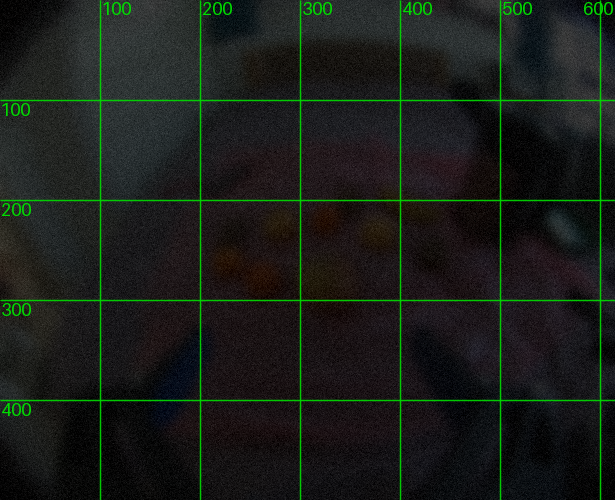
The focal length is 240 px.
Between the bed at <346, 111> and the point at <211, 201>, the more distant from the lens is the bed at <346, 111>.
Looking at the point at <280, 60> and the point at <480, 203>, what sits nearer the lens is the point at <480, 203>.
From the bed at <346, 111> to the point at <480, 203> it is eighty-seven centimetres.
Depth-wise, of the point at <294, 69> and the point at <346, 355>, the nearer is the point at <346, 355>.
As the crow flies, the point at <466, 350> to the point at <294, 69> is one hundred eighty-nine centimetres.
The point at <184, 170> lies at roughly sixty-one centimetres from the camera.
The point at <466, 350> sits twenty centimetres from the camera.
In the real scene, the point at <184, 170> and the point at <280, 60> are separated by one hundred thirty-seven centimetres, point to point.
